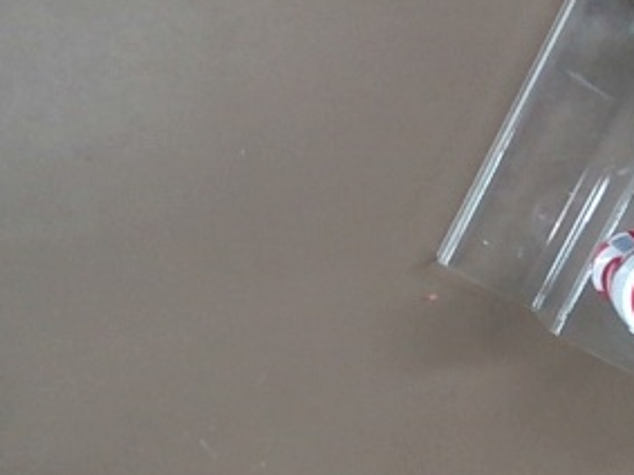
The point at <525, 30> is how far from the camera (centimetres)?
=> Approximately 58.3 centimetres.
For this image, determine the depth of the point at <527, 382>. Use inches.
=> Its depth is about 24.6 inches.
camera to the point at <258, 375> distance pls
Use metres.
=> Depth: 0.639 metres.
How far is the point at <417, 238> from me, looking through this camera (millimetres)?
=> The camera is 615 millimetres from the point at <417, 238>.
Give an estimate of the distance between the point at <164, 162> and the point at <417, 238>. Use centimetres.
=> About 18.1 centimetres apart.
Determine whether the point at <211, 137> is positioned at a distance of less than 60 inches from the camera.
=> yes
